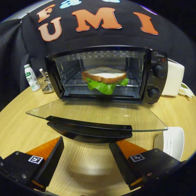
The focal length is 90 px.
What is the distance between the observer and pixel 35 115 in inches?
9.77

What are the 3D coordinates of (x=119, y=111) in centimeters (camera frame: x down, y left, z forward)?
(4.3, -6.1, 23.9)

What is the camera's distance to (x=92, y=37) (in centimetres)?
49.9

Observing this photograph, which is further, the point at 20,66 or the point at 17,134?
the point at 20,66

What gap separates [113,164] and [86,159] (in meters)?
0.055

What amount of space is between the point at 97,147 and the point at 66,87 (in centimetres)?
21.4

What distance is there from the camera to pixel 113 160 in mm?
129

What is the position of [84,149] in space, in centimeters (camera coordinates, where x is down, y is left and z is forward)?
(12.2, 2.4, 15.6)

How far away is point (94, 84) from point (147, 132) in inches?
7.53

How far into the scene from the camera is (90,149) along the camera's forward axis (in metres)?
0.155

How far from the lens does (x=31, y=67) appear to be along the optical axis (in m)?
0.729

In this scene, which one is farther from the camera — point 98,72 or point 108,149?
point 98,72

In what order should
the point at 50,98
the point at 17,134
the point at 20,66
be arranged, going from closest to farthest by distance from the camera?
the point at 17,134 < the point at 50,98 < the point at 20,66

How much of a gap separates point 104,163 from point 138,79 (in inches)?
9.37

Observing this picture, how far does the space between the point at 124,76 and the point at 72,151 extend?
23.5 centimetres

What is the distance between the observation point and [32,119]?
24.0 centimetres

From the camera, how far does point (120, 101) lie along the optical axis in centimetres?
24.3

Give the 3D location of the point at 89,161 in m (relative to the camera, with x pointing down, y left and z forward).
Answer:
(0.142, 0.012, 0.133)

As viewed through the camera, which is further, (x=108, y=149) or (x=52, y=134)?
(x=52, y=134)

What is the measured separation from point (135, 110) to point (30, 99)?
443mm

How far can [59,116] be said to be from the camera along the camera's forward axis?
9.48 inches

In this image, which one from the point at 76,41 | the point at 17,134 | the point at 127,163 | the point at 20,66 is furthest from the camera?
the point at 20,66

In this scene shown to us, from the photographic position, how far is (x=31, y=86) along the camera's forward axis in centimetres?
37.6
